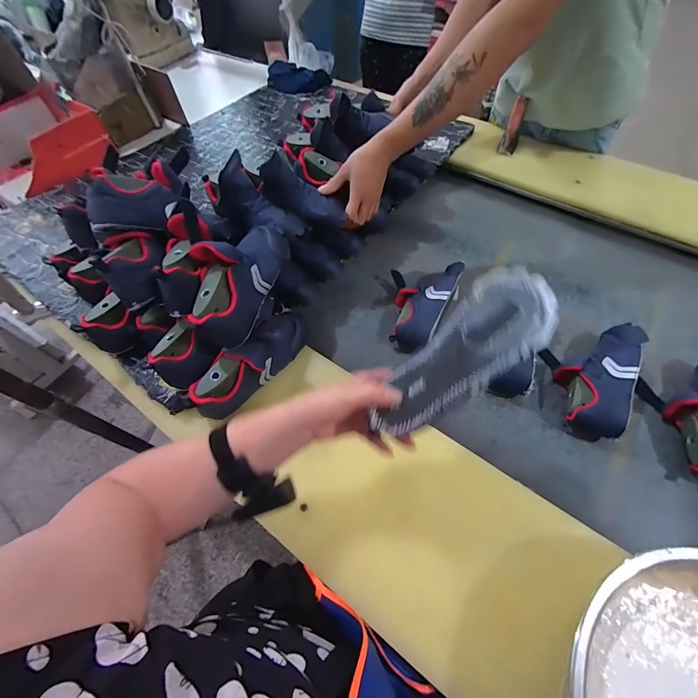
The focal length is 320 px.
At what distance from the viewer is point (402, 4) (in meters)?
1.443

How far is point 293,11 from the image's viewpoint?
197.5 cm

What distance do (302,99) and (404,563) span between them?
1419mm

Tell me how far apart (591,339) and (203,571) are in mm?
1306

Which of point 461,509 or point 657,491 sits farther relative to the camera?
point 657,491

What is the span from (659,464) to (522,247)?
54.8cm

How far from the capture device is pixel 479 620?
0.394 m

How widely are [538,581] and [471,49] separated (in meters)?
0.765

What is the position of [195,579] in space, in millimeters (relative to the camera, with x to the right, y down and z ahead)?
(-505, 754, 1039)

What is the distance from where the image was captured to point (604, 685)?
33.6 centimetres

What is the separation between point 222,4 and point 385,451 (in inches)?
83.56

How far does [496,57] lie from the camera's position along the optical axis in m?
0.517

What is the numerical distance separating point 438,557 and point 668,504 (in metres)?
0.391

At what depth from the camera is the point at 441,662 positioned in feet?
1.256

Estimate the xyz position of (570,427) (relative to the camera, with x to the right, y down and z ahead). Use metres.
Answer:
(0.391, 0.139, 0.558)

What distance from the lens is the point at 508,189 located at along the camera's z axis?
965mm

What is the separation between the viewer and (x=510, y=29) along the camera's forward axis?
1.610 ft

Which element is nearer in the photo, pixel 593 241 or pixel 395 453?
pixel 395 453

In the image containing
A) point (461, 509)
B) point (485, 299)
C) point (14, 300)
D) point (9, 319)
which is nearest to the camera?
point (485, 299)

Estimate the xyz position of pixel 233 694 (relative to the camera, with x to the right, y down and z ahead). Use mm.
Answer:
(-66, 198, 182)

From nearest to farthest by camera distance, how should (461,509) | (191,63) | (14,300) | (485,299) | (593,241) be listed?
1. (485,299)
2. (461,509)
3. (14,300)
4. (593,241)
5. (191,63)

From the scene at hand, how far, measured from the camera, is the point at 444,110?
54.3cm

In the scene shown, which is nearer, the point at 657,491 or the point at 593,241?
the point at 657,491
